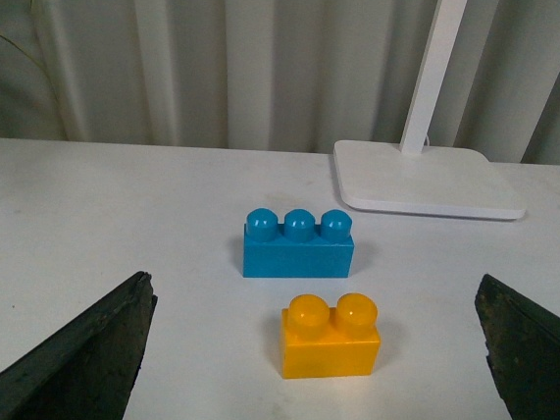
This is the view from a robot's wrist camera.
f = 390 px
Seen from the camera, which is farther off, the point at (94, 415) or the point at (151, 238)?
the point at (151, 238)

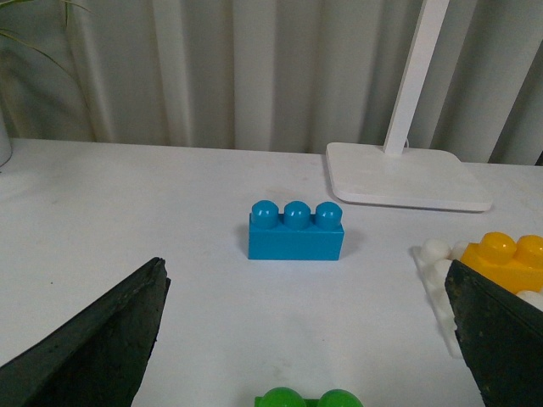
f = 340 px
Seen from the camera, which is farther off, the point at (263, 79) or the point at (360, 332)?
the point at (263, 79)

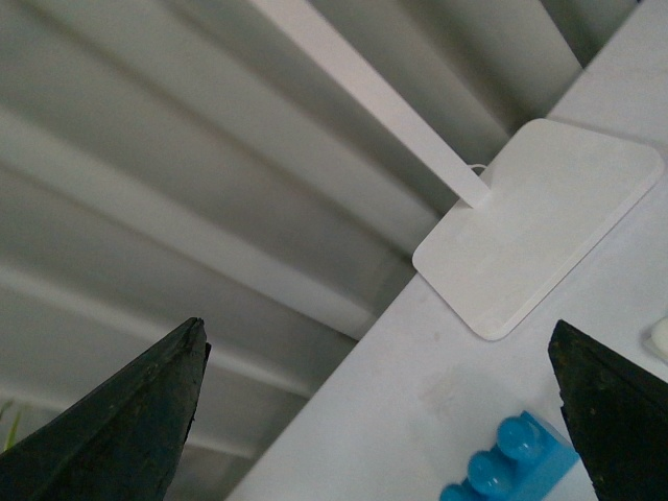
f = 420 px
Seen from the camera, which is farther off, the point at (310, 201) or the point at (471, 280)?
the point at (310, 201)

